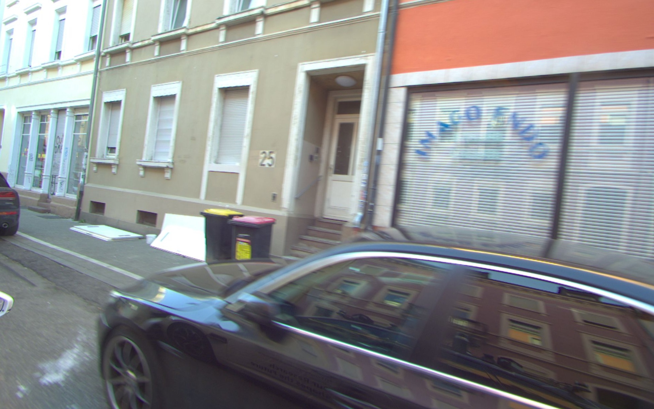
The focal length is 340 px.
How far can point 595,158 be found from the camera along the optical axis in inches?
169

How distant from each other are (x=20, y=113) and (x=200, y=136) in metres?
11.7

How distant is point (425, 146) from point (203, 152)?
5.12m

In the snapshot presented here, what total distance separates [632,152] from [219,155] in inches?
287

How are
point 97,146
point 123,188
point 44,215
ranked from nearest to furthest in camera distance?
point 123,188 < point 97,146 < point 44,215

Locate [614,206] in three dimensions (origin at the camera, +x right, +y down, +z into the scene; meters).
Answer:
(3.54, -0.09, 4.16)

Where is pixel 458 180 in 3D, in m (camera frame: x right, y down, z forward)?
(1.96, -0.48, 5.07)

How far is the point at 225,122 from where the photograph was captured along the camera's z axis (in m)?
7.79

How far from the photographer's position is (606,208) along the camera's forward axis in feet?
13.7

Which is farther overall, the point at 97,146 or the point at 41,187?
the point at 41,187

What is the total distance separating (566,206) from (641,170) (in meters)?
0.84

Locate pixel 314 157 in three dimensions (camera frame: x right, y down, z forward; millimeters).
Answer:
(-288, -1130, 7026)

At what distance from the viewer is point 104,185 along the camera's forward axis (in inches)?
394

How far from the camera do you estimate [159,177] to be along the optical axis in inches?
340

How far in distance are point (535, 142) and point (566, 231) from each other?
121 centimetres

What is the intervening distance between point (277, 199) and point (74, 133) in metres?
9.76

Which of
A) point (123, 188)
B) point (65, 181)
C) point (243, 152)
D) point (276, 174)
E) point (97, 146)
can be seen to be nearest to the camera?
point (276, 174)

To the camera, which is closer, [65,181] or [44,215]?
[44,215]

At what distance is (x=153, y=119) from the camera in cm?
902

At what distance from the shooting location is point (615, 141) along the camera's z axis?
4205mm

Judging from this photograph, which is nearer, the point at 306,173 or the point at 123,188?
the point at 306,173

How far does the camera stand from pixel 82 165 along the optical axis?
10.4m

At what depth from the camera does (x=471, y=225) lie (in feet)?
16.4
